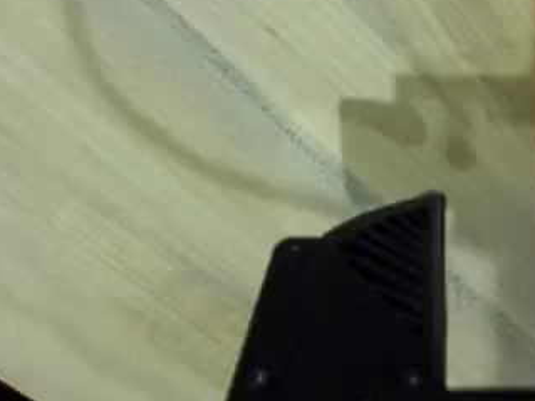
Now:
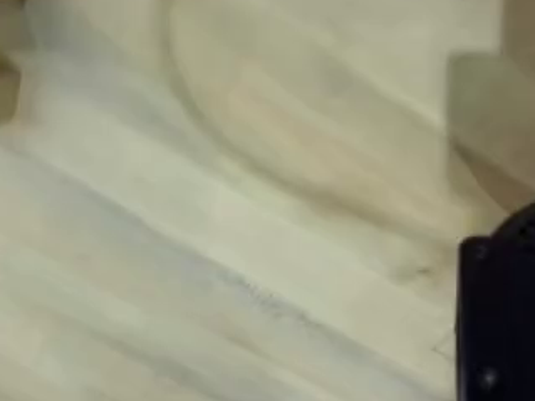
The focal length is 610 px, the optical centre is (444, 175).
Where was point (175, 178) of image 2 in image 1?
[333, 40]
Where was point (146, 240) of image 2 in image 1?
[264, 123]
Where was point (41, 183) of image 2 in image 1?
[122, 0]
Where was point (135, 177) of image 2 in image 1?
[272, 23]
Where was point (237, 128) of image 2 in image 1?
out of view
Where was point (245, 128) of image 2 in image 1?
out of view
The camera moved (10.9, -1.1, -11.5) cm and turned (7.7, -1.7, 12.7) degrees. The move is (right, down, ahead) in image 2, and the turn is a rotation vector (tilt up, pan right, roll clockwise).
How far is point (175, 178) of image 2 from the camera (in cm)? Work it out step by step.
Match in image 1: (333, 40)
Lens distortion: small
Without the rotation = (333, 40) rotated by (-7.7, 1.7, -12.7) degrees = (336, 149)
Shift in x = 336 - 175 = 161 px
Pixels from centre = 336 - 444 = -108 px
Depth = (focal length · move right - pixels from centre · move ahead) / shift = (610 · 10.9 - (-108) · (-11.5)) / 161 = (6649 - 1242) / 161 = 5407 / 161 = 33.6 cm
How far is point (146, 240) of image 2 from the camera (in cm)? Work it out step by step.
Match in image 1: (264, 123)
Lens distortion: small
Without the rotation = (264, 123) rotated by (-7.7, 1.7, -12.7) degrees = (285, 243)
Shift in x = 285 - 146 = 139 px
Pixels from centre = 285 - 444 = -159 px
Depth = (focal length · move right - pixels from centre · move ahead) / shift = (610 · 10.9 - (-159) · (-11.5)) / 139 = (6649 - 1828.5) / 139 = 4820.5 / 139 = 34.7 cm
